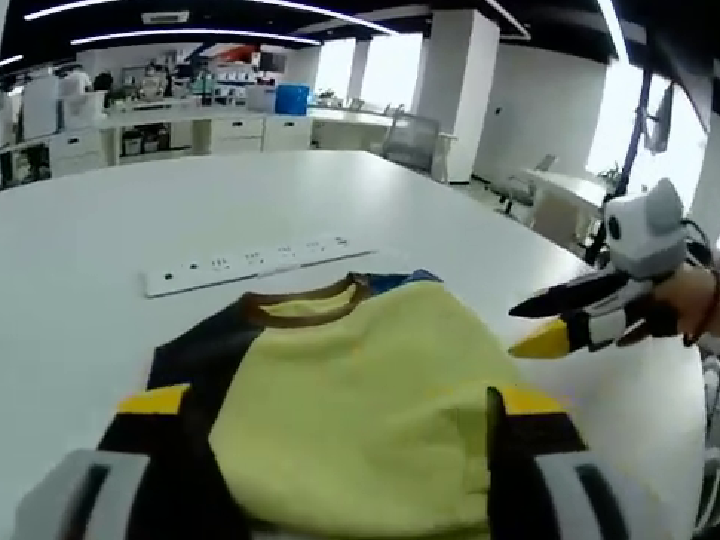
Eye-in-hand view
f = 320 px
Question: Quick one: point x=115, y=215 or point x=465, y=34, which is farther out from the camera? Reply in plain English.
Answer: Point x=465, y=34 is further away.

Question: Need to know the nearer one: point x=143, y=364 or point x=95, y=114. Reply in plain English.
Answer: That would be point x=143, y=364.

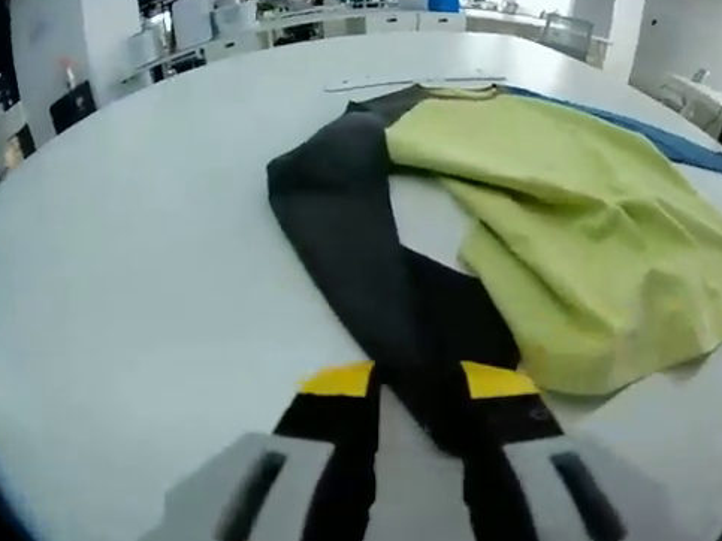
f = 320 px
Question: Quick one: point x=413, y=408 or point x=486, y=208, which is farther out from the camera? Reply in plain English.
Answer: Point x=486, y=208 is further away.

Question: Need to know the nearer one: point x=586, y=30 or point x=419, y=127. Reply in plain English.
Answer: That would be point x=419, y=127.

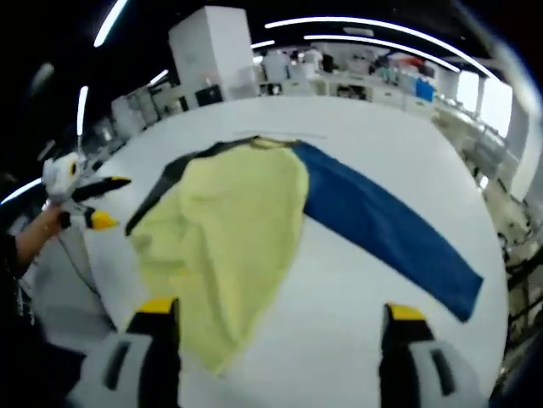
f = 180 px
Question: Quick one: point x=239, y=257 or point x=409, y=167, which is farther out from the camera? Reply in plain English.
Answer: Point x=409, y=167 is further away.

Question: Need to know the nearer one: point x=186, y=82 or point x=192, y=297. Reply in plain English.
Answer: That would be point x=192, y=297.

